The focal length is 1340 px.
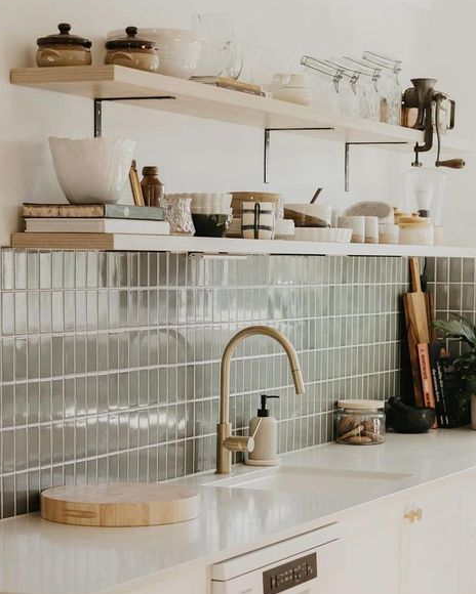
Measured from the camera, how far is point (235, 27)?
3.82 metres

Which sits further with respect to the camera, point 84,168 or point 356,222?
point 356,222

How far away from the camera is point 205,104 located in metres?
3.27

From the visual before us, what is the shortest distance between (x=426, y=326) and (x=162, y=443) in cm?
179

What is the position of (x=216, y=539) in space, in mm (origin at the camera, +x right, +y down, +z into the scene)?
(-43, 500, 2744)

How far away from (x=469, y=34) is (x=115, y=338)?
2390mm

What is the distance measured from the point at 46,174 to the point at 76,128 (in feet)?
0.53

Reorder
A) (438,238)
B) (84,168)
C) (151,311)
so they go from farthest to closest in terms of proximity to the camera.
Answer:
(438,238) > (151,311) > (84,168)

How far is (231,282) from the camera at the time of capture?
12.6 feet

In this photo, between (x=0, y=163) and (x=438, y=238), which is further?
(x=438, y=238)

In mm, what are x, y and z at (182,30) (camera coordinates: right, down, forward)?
(-130, -621, 3158)

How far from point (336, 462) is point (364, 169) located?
3.98ft

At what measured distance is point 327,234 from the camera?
3.68 metres

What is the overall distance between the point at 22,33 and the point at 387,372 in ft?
7.36

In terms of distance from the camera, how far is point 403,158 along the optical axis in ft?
16.3

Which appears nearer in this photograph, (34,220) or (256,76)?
(34,220)

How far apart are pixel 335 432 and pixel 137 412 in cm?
118

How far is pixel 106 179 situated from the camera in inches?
115

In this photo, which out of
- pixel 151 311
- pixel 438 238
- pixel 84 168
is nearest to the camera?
pixel 84 168

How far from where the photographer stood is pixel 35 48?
120 inches

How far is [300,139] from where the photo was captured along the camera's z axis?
4.22m

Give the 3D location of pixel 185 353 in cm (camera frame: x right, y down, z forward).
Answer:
(-14, 15, 360)

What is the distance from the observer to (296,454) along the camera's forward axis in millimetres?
4093
